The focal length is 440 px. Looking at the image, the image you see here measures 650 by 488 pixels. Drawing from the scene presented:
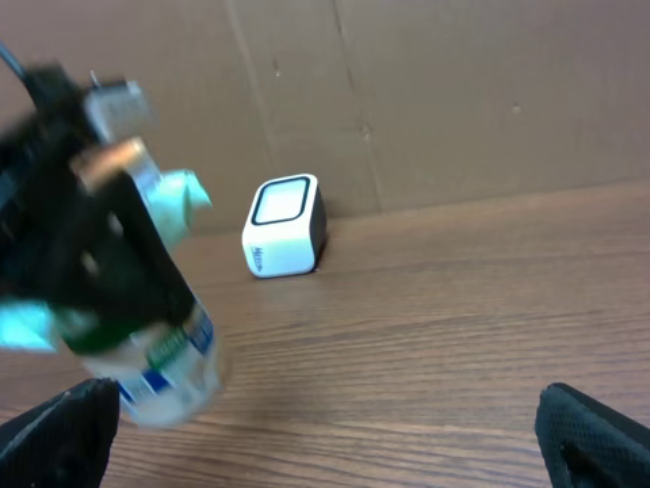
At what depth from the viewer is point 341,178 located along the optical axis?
2.104ft

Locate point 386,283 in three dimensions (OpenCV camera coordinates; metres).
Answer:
(0.067, 0.043, 0.474)

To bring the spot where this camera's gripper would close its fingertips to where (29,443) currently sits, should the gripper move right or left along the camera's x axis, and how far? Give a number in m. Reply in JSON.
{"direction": "left", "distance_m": 0.048}

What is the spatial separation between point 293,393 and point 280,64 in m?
0.429

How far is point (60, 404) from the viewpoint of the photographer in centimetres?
7.8

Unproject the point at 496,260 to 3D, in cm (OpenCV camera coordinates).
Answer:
(17.9, 1.8, 45.7)

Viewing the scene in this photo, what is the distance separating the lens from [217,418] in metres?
0.361

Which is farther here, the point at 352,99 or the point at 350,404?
the point at 352,99

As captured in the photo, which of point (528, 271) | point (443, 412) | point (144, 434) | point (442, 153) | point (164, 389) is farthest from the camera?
point (442, 153)

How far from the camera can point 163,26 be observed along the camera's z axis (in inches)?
24.13

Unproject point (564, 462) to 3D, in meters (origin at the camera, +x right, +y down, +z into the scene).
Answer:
(0.046, 0.042, 0.084)

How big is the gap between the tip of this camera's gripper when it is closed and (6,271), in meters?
0.144

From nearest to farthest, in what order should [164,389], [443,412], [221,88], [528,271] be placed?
[164,389], [443,412], [528,271], [221,88]

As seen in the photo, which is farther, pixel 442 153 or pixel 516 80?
pixel 442 153

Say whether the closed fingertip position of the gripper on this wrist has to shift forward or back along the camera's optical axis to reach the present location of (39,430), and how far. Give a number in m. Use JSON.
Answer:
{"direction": "back", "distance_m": 0.023}

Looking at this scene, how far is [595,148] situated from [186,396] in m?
0.540

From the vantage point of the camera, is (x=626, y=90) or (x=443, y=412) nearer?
(x=443, y=412)

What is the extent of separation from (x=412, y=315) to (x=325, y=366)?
96mm

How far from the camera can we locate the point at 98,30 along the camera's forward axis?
2.124 feet

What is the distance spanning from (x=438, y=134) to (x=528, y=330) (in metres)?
0.302

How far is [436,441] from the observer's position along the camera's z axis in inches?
11.37

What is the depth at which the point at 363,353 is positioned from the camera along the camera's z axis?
38.5 cm

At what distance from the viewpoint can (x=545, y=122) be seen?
526 millimetres

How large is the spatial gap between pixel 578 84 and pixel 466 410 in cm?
40.4

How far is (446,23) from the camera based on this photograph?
1.665 feet

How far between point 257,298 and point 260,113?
27.7 cm

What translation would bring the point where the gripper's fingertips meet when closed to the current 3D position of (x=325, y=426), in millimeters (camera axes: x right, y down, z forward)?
(0, 100, 230)
